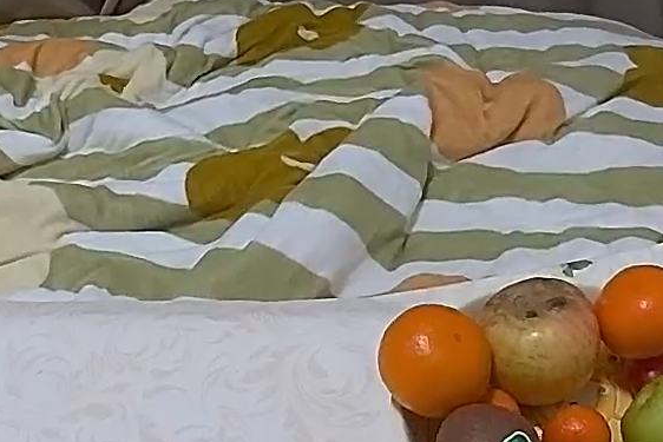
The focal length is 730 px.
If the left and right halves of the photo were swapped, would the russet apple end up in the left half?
yes

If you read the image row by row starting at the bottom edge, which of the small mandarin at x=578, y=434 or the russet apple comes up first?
the small mandarin

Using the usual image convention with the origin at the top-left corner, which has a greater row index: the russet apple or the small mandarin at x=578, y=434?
the small mandarin

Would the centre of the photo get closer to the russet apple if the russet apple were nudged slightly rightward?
no

